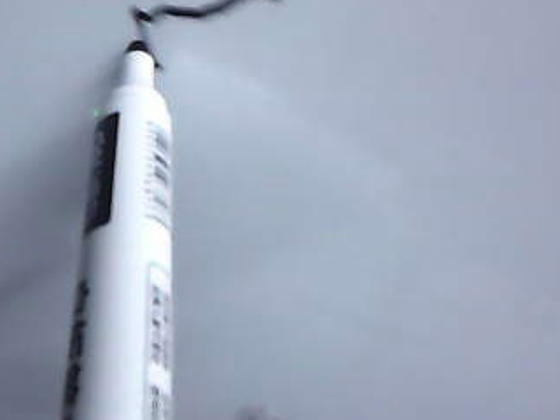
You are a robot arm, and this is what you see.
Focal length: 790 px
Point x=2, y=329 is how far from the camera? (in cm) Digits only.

19.5

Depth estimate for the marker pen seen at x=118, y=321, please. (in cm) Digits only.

10.9

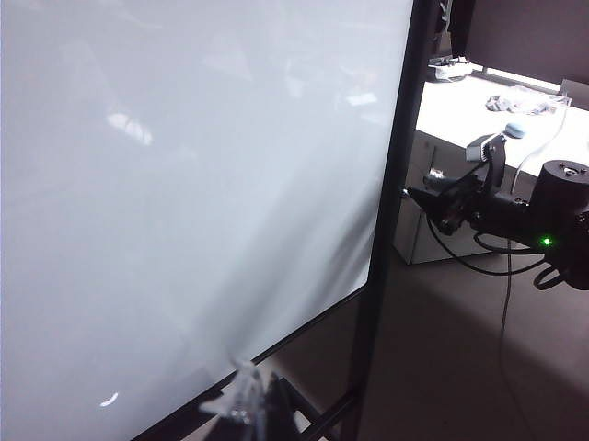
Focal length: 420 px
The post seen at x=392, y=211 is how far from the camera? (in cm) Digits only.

66.4

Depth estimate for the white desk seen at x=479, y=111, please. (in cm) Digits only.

132.9

